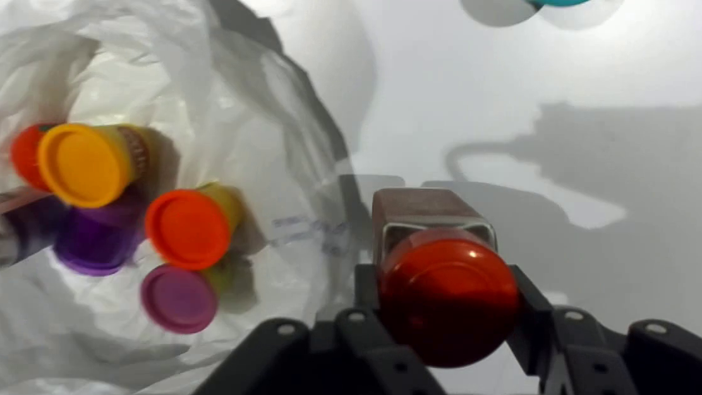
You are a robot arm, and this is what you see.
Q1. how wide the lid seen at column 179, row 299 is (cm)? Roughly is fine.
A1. 5

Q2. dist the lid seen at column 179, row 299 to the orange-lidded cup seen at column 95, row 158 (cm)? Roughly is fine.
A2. 10

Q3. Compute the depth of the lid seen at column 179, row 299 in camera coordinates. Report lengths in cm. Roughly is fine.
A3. 30

